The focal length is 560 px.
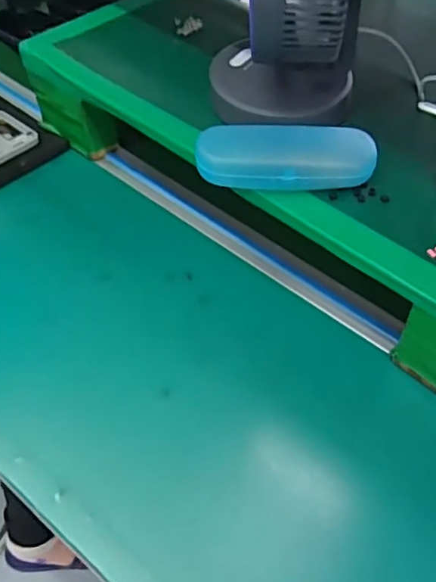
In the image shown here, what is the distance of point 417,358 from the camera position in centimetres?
47.2

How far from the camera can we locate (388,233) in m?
0.468

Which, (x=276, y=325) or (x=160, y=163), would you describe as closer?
(x=276, y=325)

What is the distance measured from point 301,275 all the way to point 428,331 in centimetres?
15.9

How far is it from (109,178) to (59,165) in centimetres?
6.3

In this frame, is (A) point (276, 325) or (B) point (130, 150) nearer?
(A) point (276, 325)

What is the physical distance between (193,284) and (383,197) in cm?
20.4

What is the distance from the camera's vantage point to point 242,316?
0.554 m

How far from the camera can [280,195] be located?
1.642 ft

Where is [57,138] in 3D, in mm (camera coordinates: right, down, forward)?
(-184, -177, 704)

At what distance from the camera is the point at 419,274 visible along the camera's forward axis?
0.441m

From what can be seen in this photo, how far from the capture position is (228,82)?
1.830 ft

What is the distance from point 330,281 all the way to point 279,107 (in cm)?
17.3

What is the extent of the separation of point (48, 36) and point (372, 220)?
42.6cm

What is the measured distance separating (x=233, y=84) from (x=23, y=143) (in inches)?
10.85

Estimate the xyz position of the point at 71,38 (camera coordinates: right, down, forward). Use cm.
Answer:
(-15.8, -27.7, 67.0)

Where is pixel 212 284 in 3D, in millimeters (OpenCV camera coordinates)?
(-3, -5, 570)

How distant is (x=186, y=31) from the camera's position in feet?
2.209

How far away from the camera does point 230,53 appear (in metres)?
0.588

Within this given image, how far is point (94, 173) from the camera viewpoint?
2.221 ft
